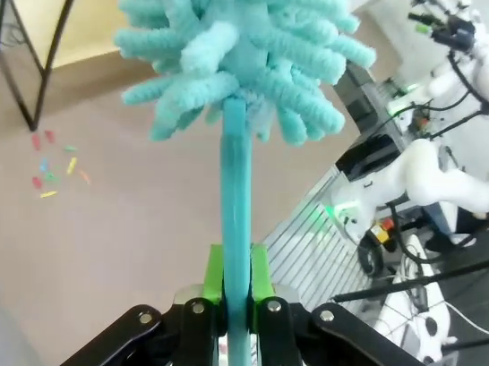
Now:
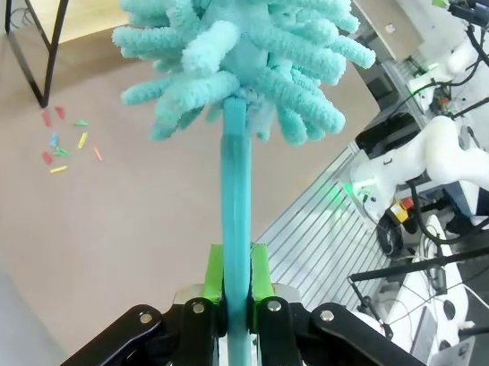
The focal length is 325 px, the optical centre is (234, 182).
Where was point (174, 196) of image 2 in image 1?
[162, 222]
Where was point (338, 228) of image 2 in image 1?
[320, 250]
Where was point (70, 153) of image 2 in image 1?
[59, 178]
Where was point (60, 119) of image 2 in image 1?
[49, 143]
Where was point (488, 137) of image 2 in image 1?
[466, 156]
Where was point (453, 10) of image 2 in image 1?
[435, 37]
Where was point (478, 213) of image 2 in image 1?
[457, 231]
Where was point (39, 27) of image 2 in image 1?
[32, 49]
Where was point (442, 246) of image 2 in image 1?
[423, 265]
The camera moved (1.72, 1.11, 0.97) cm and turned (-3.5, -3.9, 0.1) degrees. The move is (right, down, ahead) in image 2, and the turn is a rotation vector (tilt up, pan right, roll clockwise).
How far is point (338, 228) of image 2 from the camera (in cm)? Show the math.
Match in image 1: (320, 250)
Lens distortion: too large to triangulate
Estimated depth ≈ 100.5 cm
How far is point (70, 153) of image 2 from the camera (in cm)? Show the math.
Match in image 1: (59, 178)
Lens distortion: too large to triangulate
Estimated depth ≈ 48.4 cm
